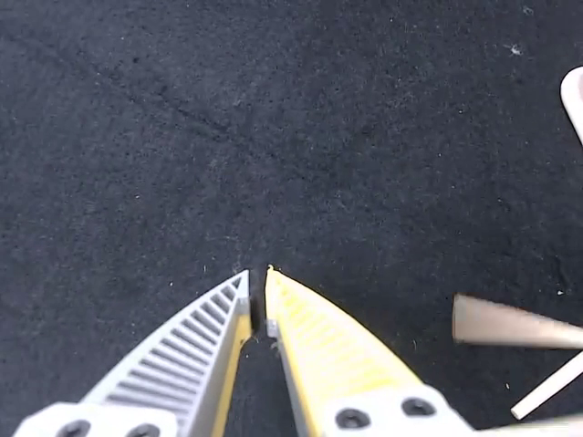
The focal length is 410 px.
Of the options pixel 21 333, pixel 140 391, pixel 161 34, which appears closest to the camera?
pixel 140 391

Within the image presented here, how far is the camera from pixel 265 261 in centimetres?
17.5

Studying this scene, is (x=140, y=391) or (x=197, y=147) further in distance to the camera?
(x=197, y=147)

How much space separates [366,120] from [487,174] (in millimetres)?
63

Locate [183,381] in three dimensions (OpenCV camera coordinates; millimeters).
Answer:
(-22, 33, 85)

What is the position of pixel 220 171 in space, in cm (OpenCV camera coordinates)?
(-3.1, -2.1, 18.2)

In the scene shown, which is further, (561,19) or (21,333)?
(561,19)

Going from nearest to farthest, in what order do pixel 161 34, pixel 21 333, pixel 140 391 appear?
1. pixel 140 391
2. pixel 21 333
3. pixel 161 34

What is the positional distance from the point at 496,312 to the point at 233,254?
117 millimetres

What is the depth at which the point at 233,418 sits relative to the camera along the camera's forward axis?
0.159 metres

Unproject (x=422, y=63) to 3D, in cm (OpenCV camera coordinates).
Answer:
(6.6, -7.8, 21.0)

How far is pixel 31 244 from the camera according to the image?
164 mm

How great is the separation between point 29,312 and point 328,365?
12.7 centimetres

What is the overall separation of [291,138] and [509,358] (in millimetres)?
134

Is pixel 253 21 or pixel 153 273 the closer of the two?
pixel 153 273

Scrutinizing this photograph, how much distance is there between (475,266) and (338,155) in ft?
0.259

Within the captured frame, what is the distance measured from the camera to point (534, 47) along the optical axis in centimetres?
22.2

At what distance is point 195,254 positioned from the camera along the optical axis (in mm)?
172

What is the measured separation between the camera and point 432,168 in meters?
0.197

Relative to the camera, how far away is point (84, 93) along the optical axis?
0.182m

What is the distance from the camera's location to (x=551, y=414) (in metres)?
0.176

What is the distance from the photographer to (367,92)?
20.2 cm

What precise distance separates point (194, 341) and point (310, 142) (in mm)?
118
